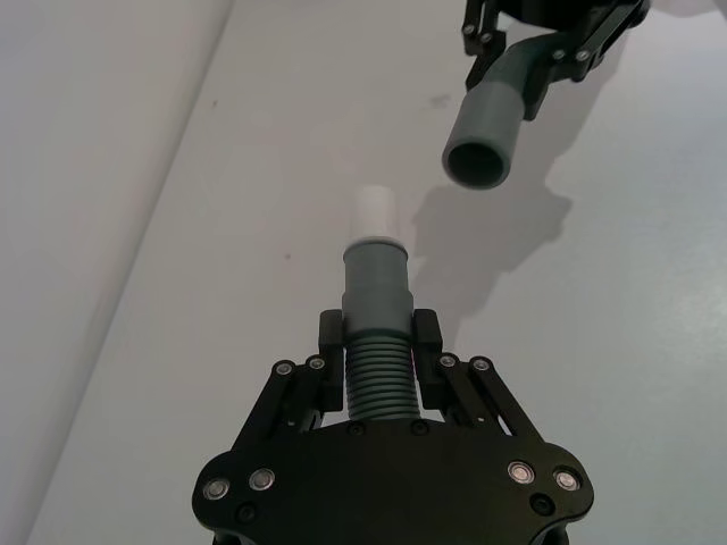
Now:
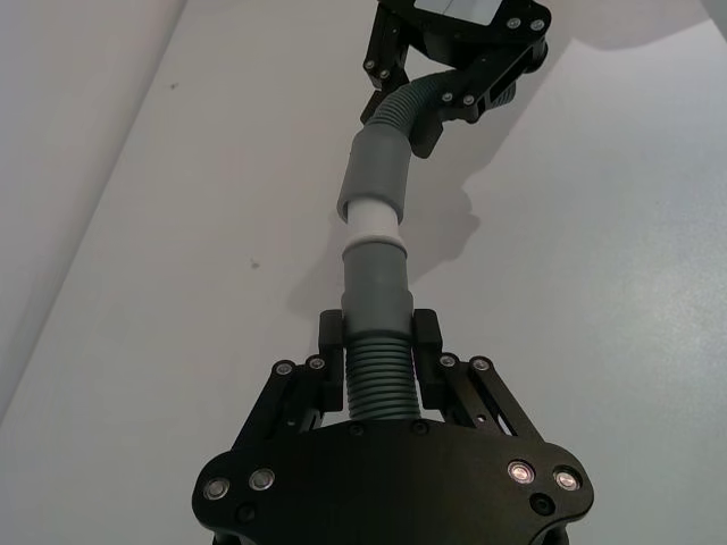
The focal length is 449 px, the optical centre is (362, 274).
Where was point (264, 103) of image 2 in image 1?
[292, 114]
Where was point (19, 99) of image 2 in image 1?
[87, 126]
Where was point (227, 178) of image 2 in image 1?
[262, 183]
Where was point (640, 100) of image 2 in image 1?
[640, 84]
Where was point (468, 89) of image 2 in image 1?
moved
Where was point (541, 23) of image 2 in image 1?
moved
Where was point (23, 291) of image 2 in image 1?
[95, 287]
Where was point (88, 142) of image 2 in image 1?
[142, 159]
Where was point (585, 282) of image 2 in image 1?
[583, 255]
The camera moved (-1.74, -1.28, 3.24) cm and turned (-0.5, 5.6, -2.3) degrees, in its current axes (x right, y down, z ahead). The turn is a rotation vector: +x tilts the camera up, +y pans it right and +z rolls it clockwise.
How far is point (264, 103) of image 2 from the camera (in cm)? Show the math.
Match in image 1: (292, 114)
Lens distortion: small
Corrected for the turn = (292, 114) rotated by (0.5, -5.6, 2.3) degrees = (253, 103)
Disparity in x = 253 - 264 = -11 px
Pixels from centre = 253 - 362 = -109 px
Depth = (focal length * move right - pixels from centre * move ahead) / disparity = (449 * (-1.74) - (-109) * 3.24) / (-11) = (-781.26 - (-353.16)) / (-11) = -428.1 / (-11) = 38.9 cm
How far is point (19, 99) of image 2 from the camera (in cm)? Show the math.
Match in image 1: (87, 126)
Lens distortion: small
Corrected for the turn = (87, 126) rotated by (0.5, -5.6, 2.3) degrees = (28, 99)
Disparity in x = 28 - 19 = 9 px, too small to triangulate
Estimated depth ≈ 32.6 cm
